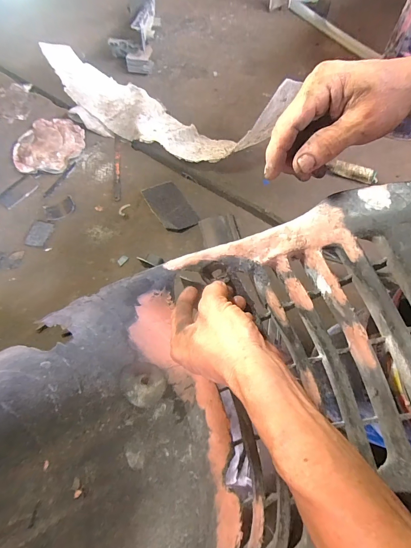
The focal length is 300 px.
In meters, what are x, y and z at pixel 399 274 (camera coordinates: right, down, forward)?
(0.155, 0.001, 0.236)

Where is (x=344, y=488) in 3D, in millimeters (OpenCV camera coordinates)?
(78, 120, 165)

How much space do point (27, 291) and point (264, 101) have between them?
650mm

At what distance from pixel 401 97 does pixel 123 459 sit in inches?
19.06

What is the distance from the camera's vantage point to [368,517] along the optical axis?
6.16 inches

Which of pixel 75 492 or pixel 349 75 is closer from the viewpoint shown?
pixel 349 75

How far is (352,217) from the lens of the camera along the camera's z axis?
0.253m

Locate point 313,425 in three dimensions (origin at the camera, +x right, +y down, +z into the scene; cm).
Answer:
(7.1, 9.9, 19.4)

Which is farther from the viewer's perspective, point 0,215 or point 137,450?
point 0,215

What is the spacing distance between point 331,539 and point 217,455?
200 millimetres

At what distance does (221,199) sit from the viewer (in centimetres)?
58.7

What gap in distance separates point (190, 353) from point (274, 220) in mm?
388

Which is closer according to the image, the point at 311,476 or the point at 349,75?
the point at 311,476

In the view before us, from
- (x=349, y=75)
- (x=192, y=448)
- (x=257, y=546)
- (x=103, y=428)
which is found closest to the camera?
(x=349, y=75)

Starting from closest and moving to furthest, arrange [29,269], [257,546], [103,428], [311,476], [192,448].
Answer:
[311,476] → [257,546] → [192,448] → [103,428] → [29,269]

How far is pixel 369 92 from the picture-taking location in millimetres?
218

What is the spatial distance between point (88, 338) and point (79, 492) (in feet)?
0.687

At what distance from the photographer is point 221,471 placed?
1.092ft

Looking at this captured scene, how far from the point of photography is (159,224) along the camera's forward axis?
0.563 meters

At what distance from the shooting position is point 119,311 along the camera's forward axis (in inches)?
13.98

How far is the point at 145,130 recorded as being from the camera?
0.627 metres

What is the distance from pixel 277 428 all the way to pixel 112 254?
17.33 inches

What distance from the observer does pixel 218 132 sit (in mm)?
667
